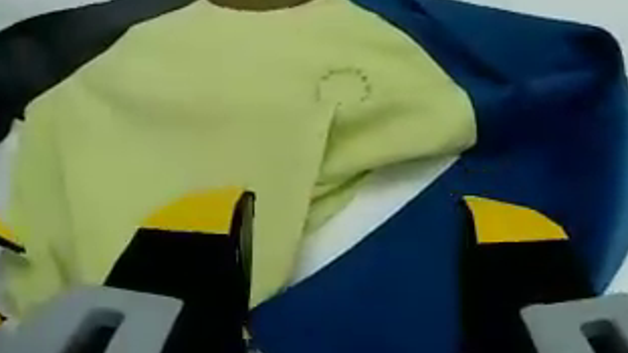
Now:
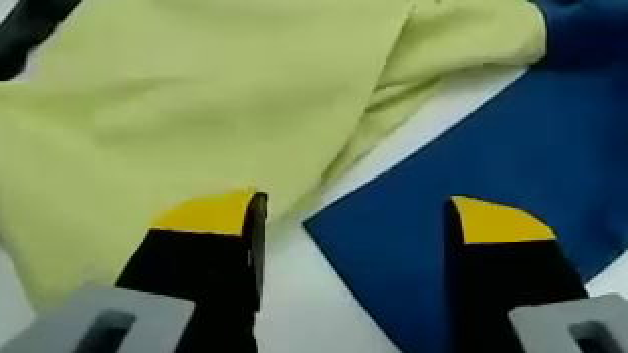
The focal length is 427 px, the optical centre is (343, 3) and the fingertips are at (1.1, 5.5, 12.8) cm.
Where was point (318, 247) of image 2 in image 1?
[264, 347]
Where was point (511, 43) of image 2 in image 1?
[439, 135]
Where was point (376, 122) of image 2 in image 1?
[313, 220]
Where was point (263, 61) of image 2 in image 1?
[199, 164]
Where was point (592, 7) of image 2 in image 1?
[525, 87]
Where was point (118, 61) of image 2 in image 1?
[67, 166]
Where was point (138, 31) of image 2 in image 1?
[84, 132]
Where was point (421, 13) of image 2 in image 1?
[345, 112]
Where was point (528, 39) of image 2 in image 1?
[457, 129]
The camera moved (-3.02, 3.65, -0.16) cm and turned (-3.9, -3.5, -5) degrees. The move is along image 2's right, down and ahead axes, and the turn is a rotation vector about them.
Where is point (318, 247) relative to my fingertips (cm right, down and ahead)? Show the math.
In image 1: (264, 347)
Lens distortion: too large to triangulate
Depth ~ 15.0 cm
Right of the camera ~ -1.0 cm
Down from the camera ~ 9.7 cm
From the fingertips = (right, down, depth) - fingertips = (-1.0, 9.7, 15.0) - (1.1, 5.5, 12.8) = (-2.1, 4.2, 2.2) cm
Between the fingers? no
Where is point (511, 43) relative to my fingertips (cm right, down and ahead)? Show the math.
In image 1: (439, 135)
Lens distortion: too large to triangulate
Depth ~ 20.2 cm
Right of the camera ~ 8.4 cm
Down from the camera ~ 2.0 cm
From the fingertips = (right, down, depth) - fingertips = (8.4, 2.0, 20.2) - (1.1, 5.5, 12.8) = (7.3, -3.5, 7.4) cm
Between the fingers? no
